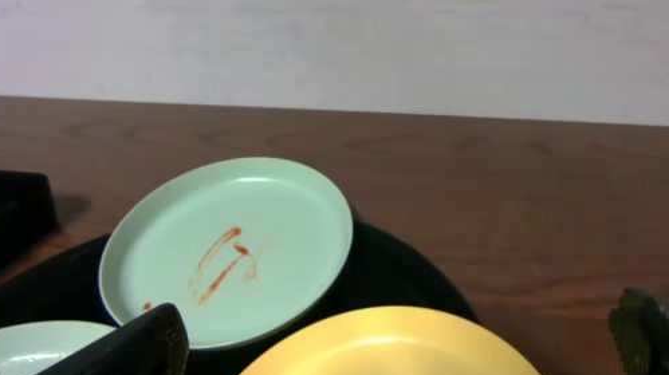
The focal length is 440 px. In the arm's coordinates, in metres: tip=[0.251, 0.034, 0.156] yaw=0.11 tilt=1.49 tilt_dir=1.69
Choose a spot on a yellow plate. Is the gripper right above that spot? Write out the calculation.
Yellow plate: at (389, 360)
Going straight down, the gripper lands: below the image
Gap right in the image ≈ -0.002 m
Gap up in the image ≈ 0.104 m
Image right, in the arm's axes = (cos(yaw), sin(yaw)) = (cos(0.11), sin(0.11)) = (0.994, 0.110)
Image up, in the arm's axes = (-sin(yaw), cos(yaw)) = (-0.110, 0.994)
Move = gap right * image right + gap up * image up = -0.002 * (0.994, 0.110) + 0.104 * (-0.110, 0.994) = (-0.013, 0.103) m
Target = tip + move = (0.251, 0.034) + (-0.013, 0.103) = (0.238, 0.137) m
Distance to move = sqrt((-0.013)^2 + 0.103^2) = 0.104 m
Lined up (within 0.02 m)? 0.104 >= 0.02, so no
